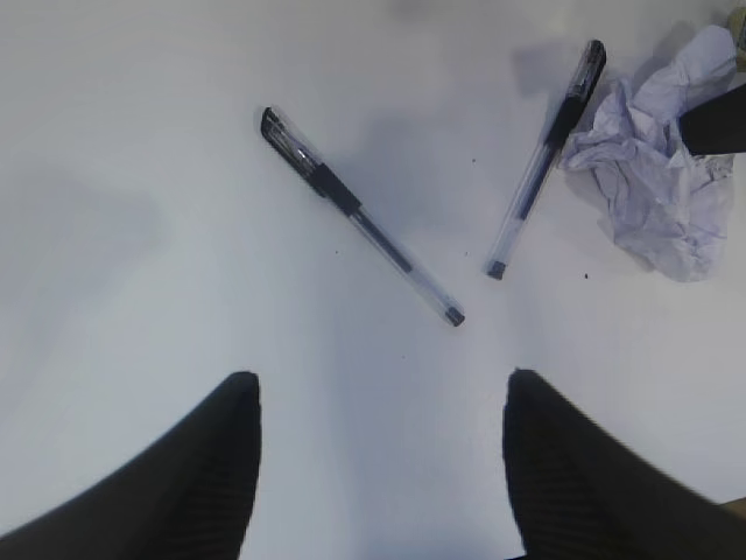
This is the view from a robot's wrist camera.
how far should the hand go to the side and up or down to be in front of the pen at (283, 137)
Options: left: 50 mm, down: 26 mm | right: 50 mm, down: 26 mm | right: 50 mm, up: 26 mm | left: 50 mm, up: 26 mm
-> left: 50 mm, up: 26 mm
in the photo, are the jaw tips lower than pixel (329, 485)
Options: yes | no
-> no
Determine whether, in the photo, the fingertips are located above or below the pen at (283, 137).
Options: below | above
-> below
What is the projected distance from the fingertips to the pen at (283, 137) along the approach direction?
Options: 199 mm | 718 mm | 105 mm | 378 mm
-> 199 mm
